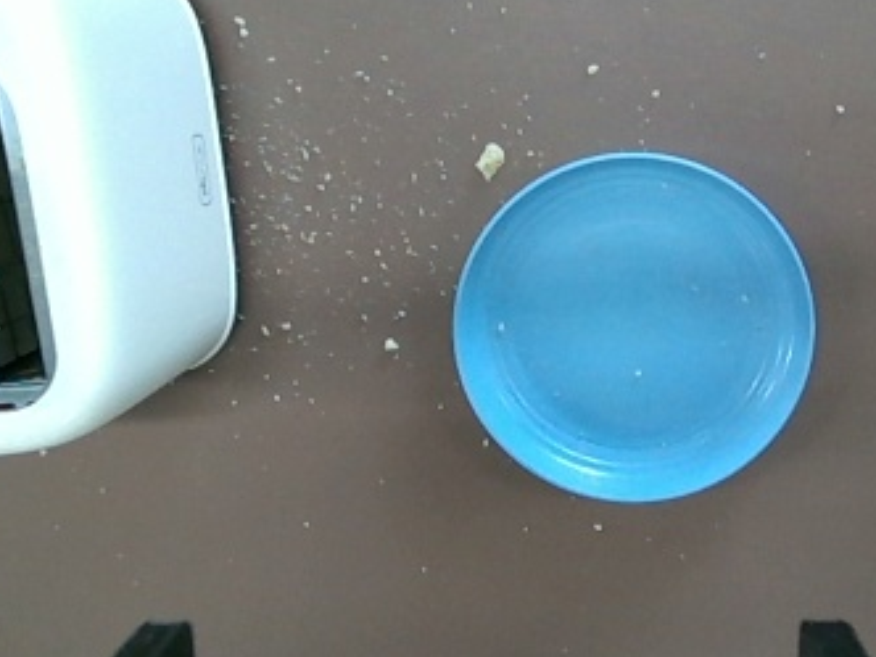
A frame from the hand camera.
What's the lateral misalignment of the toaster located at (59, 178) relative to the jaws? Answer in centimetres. 19.9cm left, more or less.
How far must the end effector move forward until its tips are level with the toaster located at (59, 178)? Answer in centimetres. I'd say 26.3cm.
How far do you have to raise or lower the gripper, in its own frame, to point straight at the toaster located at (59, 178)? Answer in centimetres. Around 7.2cm up, I think.
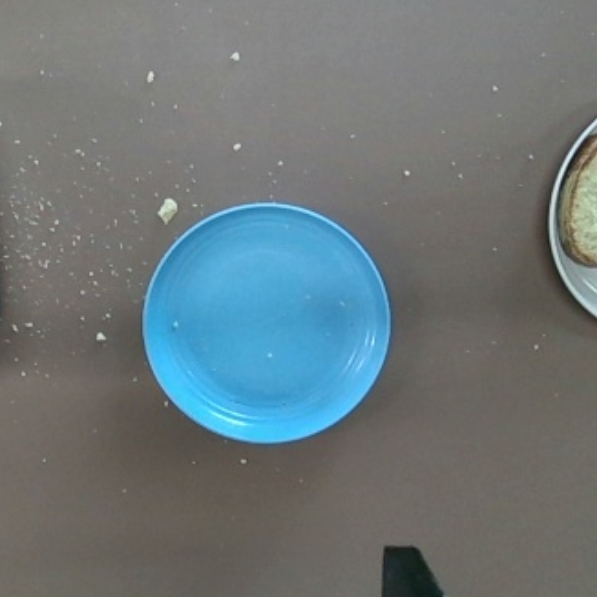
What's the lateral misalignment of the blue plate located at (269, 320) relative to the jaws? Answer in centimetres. 4.9cm right, more or less.
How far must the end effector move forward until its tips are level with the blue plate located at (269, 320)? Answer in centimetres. I'd say 42.5cm.
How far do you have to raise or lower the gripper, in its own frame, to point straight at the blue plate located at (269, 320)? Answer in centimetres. Around 0.4cm up, I think.
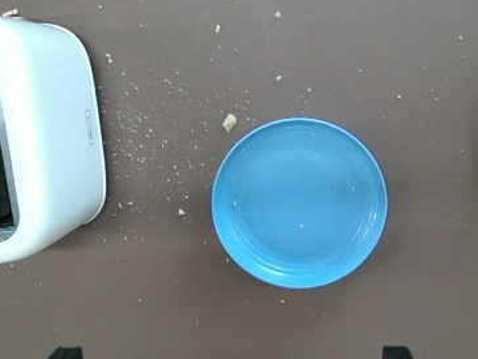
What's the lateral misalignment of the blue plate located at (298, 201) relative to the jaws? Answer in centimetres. 4.6cm right, more or less.
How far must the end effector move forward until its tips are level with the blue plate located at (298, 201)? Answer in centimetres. I'd say 42.7cm.
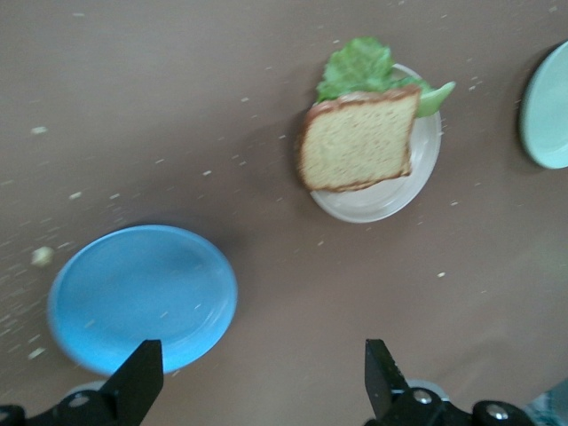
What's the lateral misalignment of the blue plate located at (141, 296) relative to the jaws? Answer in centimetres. 16.4cm left, more or less.
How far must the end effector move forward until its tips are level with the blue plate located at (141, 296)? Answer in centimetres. I'd say 24.1cm.
